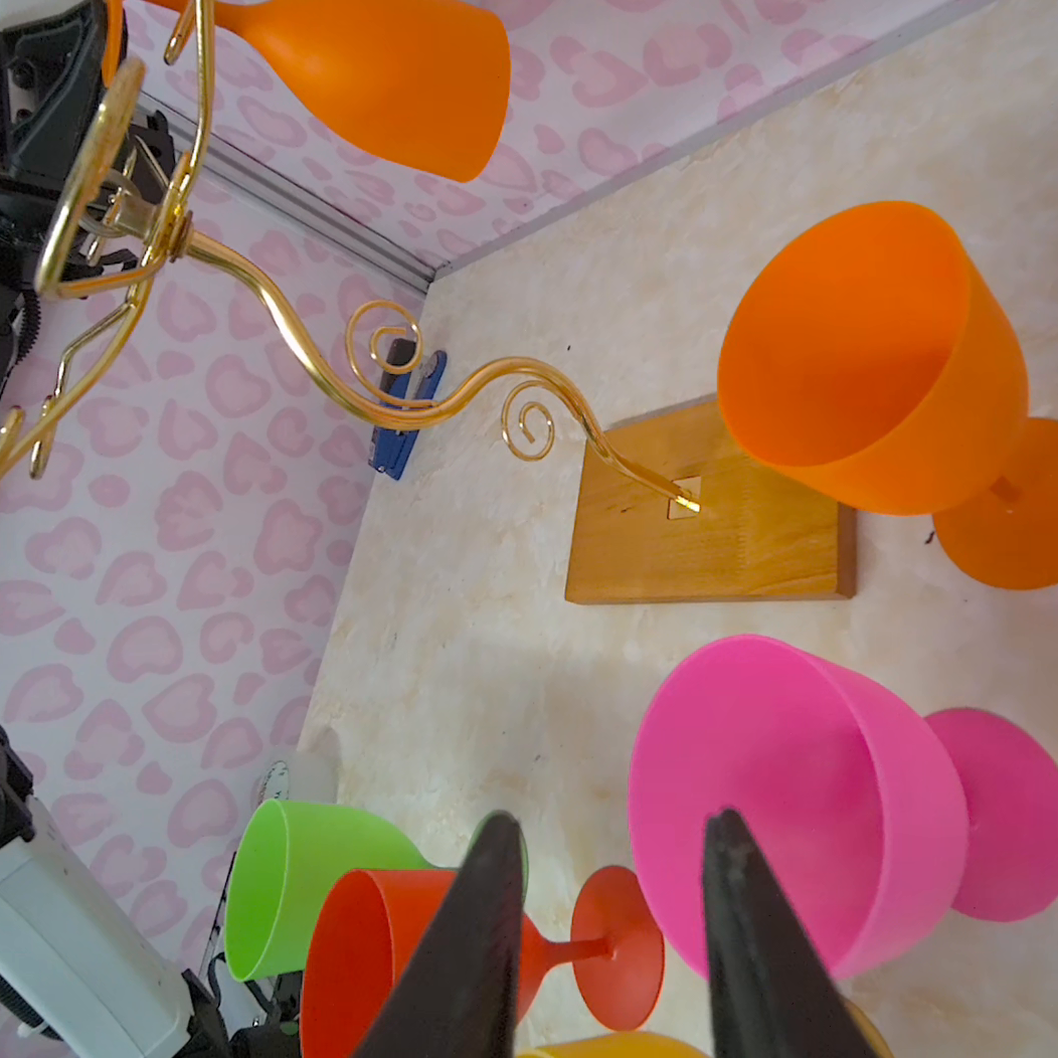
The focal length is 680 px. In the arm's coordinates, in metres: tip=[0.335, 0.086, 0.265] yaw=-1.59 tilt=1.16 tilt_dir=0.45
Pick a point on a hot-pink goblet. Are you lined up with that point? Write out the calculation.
Hot-pink goblet: at (794, 802)
Spot straight below the gripper: (910, 850)
Offset right in the image ≈ -0.066 m
Offset up in the image ≈ 0.015 m
Image right, in the arm's axes = (cos(yaw), sin(yaw)) = (cos(-1.59), sin(-1.59)) = (-0.019, -1.000)
Image up, in the arm's axes = (-sin(yaw), cos(yaw)) = (1.000, -0.019)
Move = offset right × image right + offset up × image up = -0.066 × (-0.019, -1.000) + 0.015 × (1.000, -0.019) = (0.016, 0.066) m
Goal = tip + move = (0.335, 0.086) + (0.016, 0.066) = (0.351, 0.152) m
Length of the move = √(0.016² + 0.066²) = 0.068 m
Lined up (within 0.02 m)? 0.068 ≥ 0.02, so no
